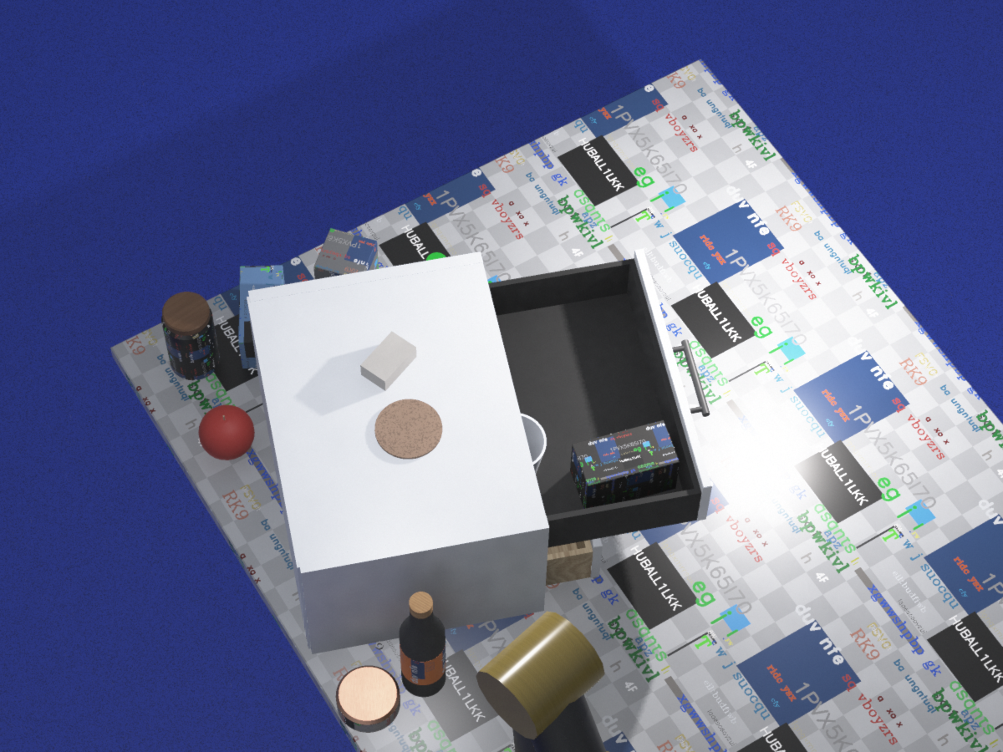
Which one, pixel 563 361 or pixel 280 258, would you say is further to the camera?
pixel 280 258

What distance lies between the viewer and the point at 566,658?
275.8 centimetres

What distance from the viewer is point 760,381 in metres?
3.449

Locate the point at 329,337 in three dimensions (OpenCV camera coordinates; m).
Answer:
(-0.230, -0.052, 3.188)

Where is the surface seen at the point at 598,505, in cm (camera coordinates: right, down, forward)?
(12.9, 17.2, 317.4)

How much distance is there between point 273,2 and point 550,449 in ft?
6.473

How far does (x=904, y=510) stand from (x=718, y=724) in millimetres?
424

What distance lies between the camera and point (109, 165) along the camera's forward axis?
15.419ft

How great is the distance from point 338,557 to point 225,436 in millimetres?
375

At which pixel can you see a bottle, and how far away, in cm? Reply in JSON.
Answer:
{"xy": [422, 648], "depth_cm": 306.4}

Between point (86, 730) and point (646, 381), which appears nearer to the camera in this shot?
point (646, 381)

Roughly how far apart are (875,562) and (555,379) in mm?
511

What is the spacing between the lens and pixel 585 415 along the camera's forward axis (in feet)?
10.694

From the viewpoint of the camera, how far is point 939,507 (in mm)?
3346

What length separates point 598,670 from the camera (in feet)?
9.131

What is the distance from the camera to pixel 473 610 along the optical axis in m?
3.208

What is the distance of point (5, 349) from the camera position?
4479mm

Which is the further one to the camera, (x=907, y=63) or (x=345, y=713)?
(x=907, y=63)

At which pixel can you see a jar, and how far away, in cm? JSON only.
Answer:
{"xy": [190, 336], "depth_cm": 333.6}
